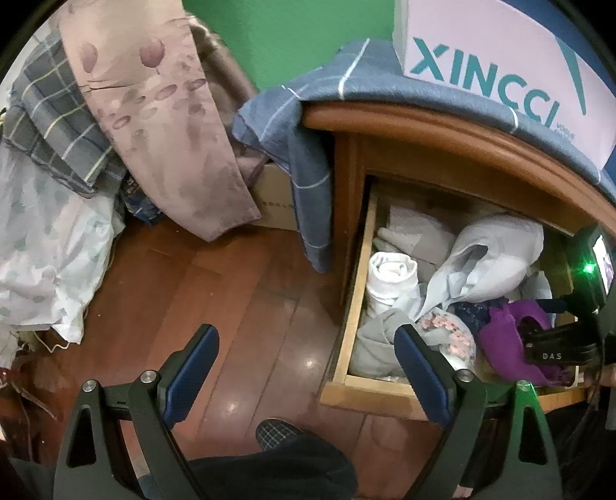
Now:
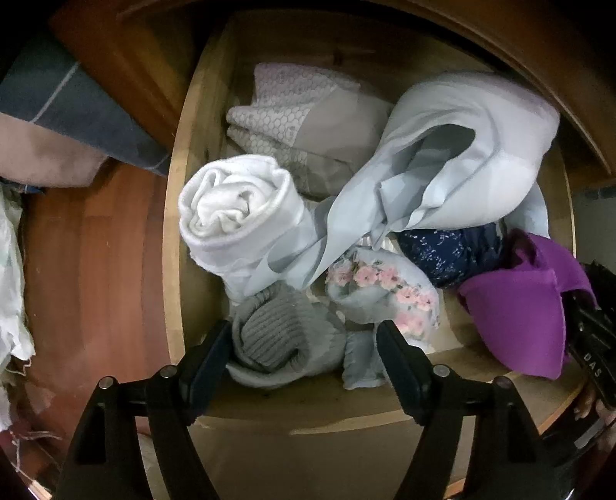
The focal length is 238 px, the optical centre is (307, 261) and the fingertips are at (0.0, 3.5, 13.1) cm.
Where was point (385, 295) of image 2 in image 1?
[447, 334]
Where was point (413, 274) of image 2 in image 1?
[462, 325]
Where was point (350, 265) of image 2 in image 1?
[431, 316]
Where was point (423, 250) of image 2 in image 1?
[468, 316]
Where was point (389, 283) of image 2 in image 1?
[449, 327]
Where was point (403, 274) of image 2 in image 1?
[457, 323]
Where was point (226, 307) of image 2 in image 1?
[364, 319]
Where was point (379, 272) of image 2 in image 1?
[445, 320]
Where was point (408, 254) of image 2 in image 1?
[460, 317]
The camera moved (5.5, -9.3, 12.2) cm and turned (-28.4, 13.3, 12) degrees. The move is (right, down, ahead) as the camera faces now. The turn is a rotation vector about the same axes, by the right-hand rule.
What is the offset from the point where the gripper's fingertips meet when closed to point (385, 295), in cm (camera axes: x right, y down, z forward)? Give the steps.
Same point in image 1: (447, 334)
Lens distortion: too large to triangulate
Estimated depth ≈ 13.9 cm
Right of the camera ≈ 4.8 cm
Down from the camera ≈ 2.1 cm
Offset = (right, down, depth) − fingertips = (4.8, 2.1, 13.9) − (0.0, 3.5, 13.1) = (4.8, -1.4, 0.8) cm
Would closing now pinch that exact spot? maybe
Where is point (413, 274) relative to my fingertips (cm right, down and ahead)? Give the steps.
Same point in image 1: (462, 325)
Lens distortion: too large to triangulate
Estimated depth ≈ 14.1 cm
Right of the camera ≈ 6.8 cm
Down from the camera ≈ 0.8 cm
Offset = (right, down, depth) − fingertips = (6.8, 0.8, 14.1) − (0.0, 3.5, 13.1) = (6.8, -2.7, 1.0) cm
Would closing now pinch that exact spot? no
